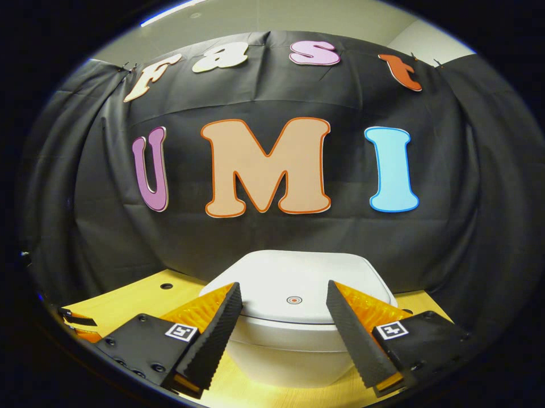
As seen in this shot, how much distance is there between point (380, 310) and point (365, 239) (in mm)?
442

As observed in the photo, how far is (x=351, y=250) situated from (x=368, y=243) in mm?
56

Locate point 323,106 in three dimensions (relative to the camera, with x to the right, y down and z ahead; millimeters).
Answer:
(137, -315, 434)

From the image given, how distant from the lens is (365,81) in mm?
422

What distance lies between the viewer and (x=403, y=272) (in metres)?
0.439

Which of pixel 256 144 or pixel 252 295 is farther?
pixel 256 144

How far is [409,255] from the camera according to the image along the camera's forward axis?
0.427 metres

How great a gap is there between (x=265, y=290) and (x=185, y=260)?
0.563 meters

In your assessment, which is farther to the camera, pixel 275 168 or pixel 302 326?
pixel 275 168

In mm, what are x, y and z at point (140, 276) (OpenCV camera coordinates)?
(-654, 386, 645)

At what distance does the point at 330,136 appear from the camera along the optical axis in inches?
17.71

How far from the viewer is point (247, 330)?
12.1cm

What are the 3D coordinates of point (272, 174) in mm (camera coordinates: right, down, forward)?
(0, -87, 466)

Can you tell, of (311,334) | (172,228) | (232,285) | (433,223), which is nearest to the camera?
(311,334)

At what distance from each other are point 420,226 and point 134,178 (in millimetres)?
1010

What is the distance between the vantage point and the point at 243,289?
170 millimetres

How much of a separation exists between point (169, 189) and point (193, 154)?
0.503 feet

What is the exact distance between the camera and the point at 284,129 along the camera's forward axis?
44.2 centimetres

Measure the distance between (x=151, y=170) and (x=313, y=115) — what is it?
0.544m

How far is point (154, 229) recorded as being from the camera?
0.583 meters

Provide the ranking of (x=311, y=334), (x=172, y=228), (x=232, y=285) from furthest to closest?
(x=172, y=228) → (x=232, y=285) → (x=311, y=334)

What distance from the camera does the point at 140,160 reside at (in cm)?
50.8

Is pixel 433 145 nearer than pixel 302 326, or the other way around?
pixel 302 326
